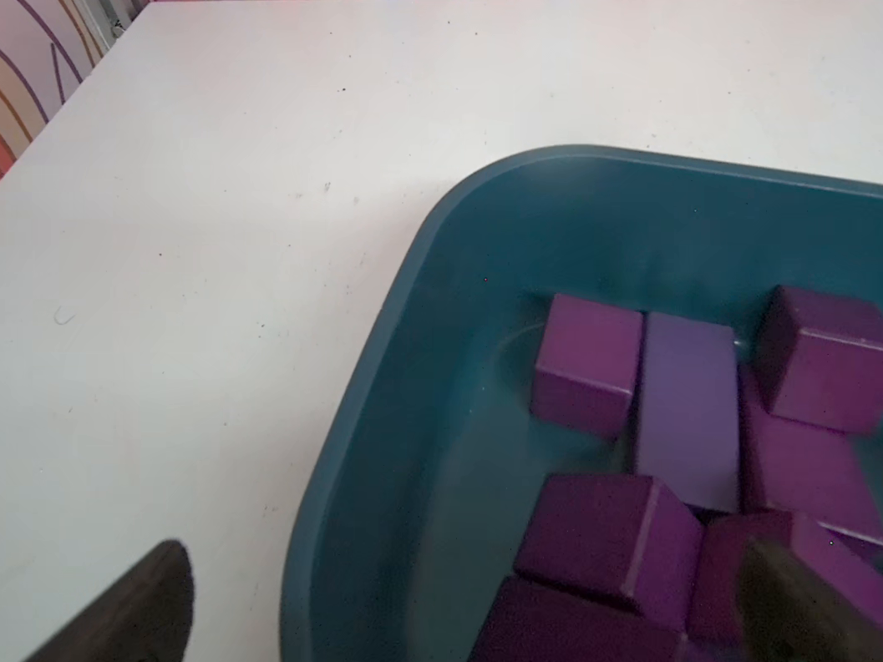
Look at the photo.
The longest visible dimension of the purple brick @ <604, 536> is 4 cm.
The purple brick @ <604, 536> lies at roughly 14 cm from the camera.
